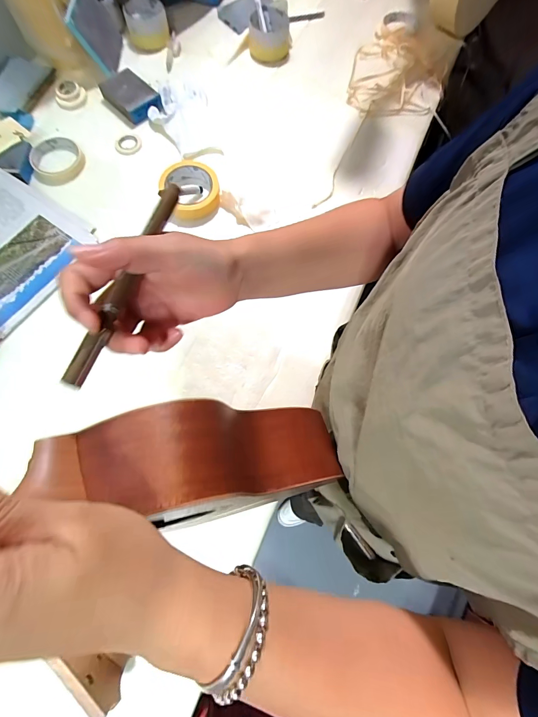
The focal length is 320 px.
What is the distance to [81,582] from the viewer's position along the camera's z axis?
0.124m

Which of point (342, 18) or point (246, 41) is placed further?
point (342, 18)

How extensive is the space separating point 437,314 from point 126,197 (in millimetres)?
577

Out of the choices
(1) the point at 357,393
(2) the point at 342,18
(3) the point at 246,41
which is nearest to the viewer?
(1) the point at 357,393

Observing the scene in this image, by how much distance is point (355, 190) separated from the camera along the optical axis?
0.584 m

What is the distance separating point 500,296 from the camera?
14.6cm

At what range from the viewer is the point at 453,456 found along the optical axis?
0.156 m

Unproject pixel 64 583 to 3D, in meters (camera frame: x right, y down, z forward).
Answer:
(-0.077, 0.084, 0.122)

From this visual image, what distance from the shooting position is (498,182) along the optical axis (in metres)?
0.163

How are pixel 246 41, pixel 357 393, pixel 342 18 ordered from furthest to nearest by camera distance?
pixel 342 18
pixel 246 41
pixel 357 393

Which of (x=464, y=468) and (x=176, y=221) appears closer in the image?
(x=464, y=468)

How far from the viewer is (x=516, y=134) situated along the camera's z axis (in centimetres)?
16.6

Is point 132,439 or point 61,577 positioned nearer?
point 61,577

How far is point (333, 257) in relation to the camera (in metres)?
0.290

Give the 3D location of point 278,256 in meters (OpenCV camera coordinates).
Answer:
(0.008, -0.083, 0.264)

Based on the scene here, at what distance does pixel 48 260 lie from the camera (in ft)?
1.723

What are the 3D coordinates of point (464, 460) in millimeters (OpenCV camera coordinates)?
(91, 48, 151)

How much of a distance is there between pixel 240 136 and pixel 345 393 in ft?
1.818

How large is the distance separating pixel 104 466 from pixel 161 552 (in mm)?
58

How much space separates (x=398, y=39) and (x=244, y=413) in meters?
0.823

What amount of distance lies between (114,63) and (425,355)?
898mm

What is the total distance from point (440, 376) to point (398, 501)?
98mm

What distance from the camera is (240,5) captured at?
637 millimetres
